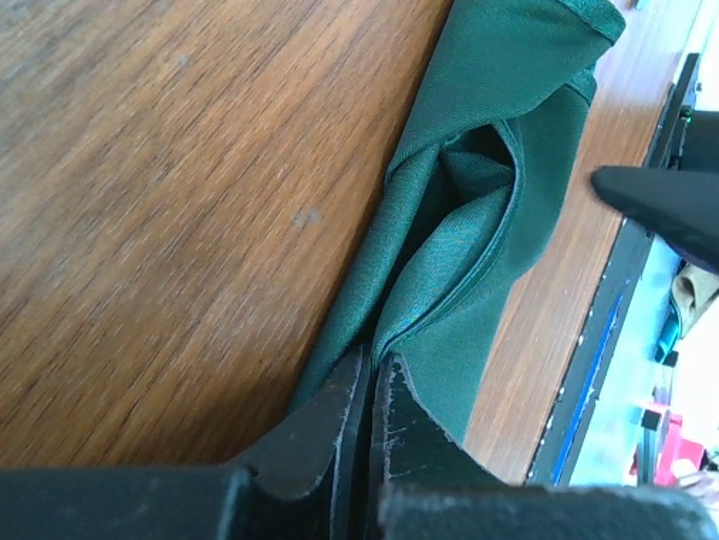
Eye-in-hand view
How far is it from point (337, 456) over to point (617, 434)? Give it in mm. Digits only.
667
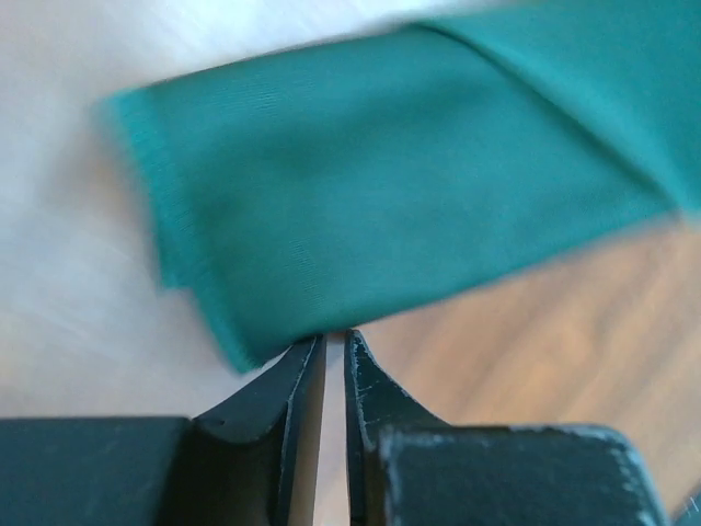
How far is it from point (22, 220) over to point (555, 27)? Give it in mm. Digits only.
168
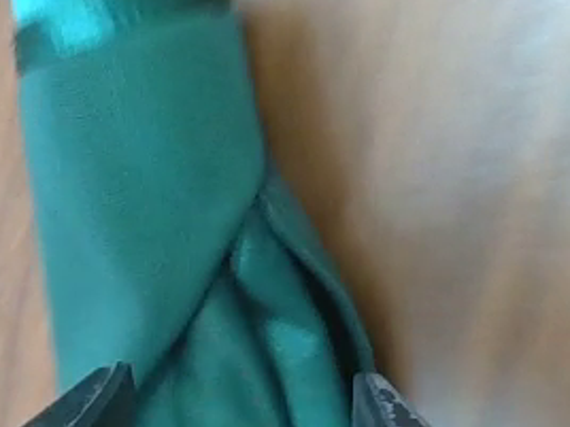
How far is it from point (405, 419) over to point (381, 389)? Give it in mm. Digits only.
15
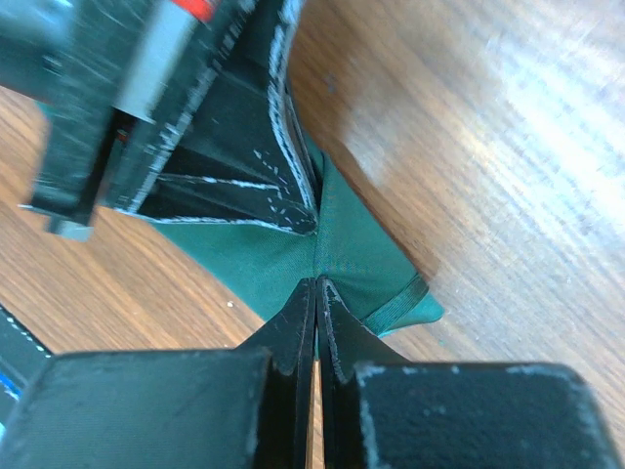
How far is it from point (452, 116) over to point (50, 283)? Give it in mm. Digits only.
271
